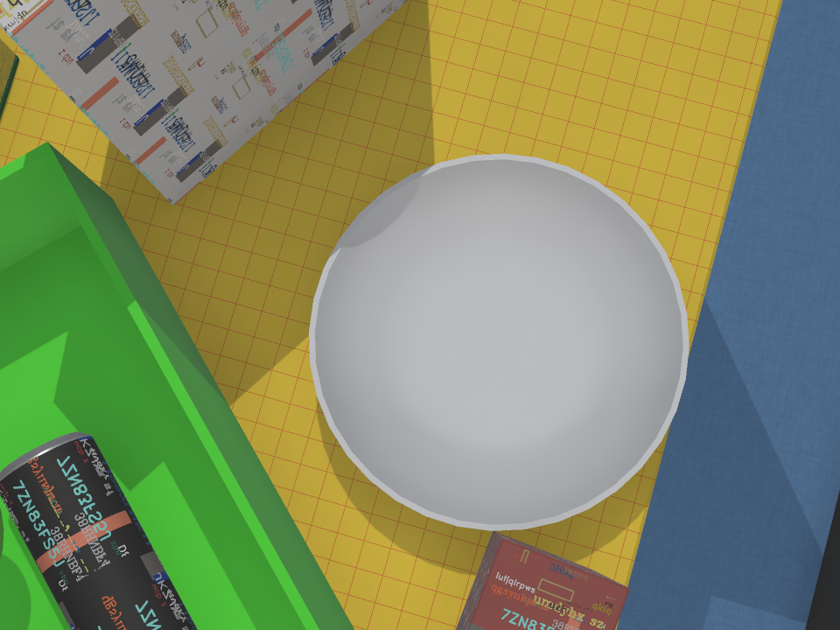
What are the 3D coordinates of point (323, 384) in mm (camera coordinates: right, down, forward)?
(-48, 35, 695)

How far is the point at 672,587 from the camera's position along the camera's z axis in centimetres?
161.0

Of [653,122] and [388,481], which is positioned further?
[653,122]

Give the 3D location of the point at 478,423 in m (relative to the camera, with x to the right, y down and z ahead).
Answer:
(0.030, 0.056, 0.727)

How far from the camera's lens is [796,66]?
168.9 cm

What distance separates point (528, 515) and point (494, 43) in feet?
0.844

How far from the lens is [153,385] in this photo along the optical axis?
736 millimetres

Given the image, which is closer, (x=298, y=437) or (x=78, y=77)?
(x=78, y=77)

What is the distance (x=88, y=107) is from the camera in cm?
57.1

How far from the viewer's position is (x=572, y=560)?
72.0cm

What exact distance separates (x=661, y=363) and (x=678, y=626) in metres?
0.978

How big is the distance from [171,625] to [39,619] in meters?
0.089

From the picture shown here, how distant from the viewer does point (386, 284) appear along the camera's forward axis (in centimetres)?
72.9

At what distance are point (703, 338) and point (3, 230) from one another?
1100 mm

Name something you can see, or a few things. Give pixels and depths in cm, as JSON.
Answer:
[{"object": "bowl", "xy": [499, 342], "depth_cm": 73.2}]

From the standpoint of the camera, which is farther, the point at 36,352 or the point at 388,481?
the point at 36,352

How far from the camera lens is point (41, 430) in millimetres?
734

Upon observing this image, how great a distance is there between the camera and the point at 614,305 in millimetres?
724
